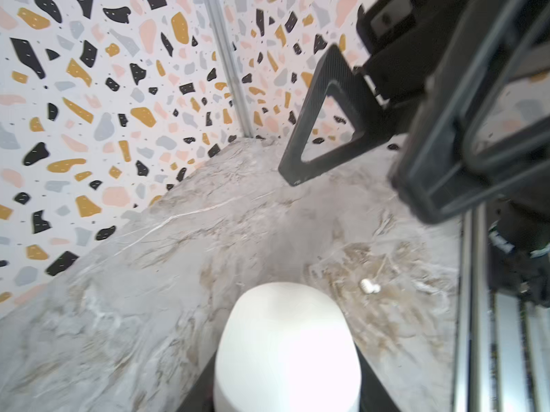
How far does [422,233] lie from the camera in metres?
0.397

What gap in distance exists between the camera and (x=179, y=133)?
28.13 inches

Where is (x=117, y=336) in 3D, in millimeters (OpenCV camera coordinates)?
(-253, 197, 374)

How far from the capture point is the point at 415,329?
0.943ft

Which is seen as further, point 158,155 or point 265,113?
point 265,113

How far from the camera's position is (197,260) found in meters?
0.464

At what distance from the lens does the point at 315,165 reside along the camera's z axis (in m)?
0.144

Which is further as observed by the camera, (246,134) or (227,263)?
(246,134)

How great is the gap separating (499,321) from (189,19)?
2.946 feet

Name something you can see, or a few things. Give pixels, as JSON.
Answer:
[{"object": "white charging case", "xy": [287, 349]}]

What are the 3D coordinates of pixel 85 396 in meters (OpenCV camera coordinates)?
(-0.259, 0.244, 0.315)

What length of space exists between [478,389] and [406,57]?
32.2cm

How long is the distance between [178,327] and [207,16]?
781 mm

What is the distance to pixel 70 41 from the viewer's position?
0.492 m

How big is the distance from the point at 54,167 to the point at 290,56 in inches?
24.89

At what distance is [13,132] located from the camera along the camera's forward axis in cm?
44.9

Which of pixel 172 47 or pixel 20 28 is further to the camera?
pixel 172 47

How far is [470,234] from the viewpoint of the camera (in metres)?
0.377
